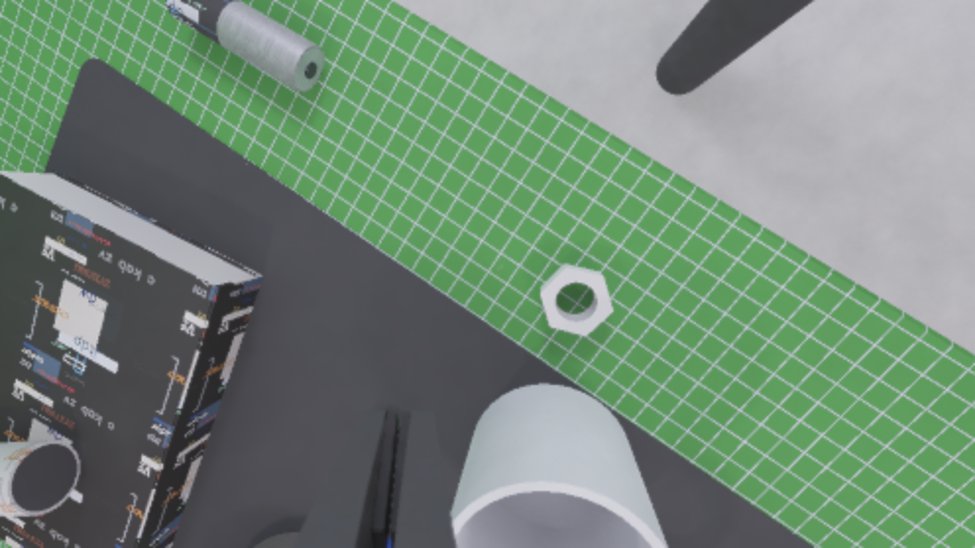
> Which is in closer range of the fingertips, the nut at pixel (580, 319) or the book?
(A) the book
(B) the nut
(B)
> The battery at pixel (244, 30): how far in front of the fingers, along the direction the hand points?
(A) 25.9 centimetres
(B) 45.5 centimetres
(C) 14.8 centimetres
(C)
> Quick one: depth of point (409, 232)?
(A) 11.6 centimetres
(B) 6.3 centimetres
(C) 21.5 centimetres
(D) 39.7 centimetres
(C)
> Tool tip moves 21 centimetres along its heading. Still short of point (99, 179) afterwards?
(A) Yes
(B) No
(B)
> Measure the sideways offset of the battery at pixel (244, 30) from the jaws.
(A) right 7.4 centimetres
(B) left 7.4 centimetres
(B)
> am I lined up on point (409, 232) to within 2.7 centimetres
(A) No
(B) Yes
(B)
